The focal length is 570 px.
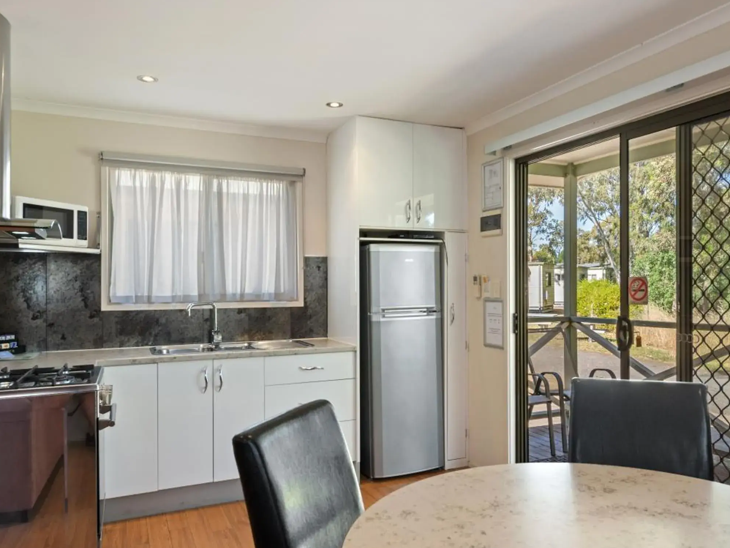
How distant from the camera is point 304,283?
4272mm

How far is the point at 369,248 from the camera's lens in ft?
12.6

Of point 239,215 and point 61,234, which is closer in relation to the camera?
point 61,234

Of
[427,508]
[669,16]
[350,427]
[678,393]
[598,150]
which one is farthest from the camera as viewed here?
[350,427]

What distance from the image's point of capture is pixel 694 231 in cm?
257

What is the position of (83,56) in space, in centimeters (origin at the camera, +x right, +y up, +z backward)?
(-139, 107, -294)

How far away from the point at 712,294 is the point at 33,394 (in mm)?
2942

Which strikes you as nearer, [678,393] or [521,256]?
[678,393]

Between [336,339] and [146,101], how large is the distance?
1.99m

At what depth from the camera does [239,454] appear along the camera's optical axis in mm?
1181

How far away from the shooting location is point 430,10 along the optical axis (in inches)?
94.4

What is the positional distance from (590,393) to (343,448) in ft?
3.06

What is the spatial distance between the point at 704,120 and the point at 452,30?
122cm

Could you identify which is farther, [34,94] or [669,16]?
[34,94]

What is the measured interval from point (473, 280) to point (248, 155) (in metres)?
1.85

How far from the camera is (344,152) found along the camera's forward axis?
4.03 meters

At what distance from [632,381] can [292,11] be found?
1998 mm

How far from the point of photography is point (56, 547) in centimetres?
237

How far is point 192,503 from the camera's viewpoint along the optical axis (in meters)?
3.50

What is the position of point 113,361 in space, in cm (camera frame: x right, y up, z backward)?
(-138, -49, -320)

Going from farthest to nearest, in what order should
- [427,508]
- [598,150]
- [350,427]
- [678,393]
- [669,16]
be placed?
1. [350,427]
2. [598,150]
3. [669,16]
4. [678,393]
5. [427,508]

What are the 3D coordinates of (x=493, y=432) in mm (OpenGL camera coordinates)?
(882, -1087, -3803)

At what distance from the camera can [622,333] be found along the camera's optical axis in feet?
9.58
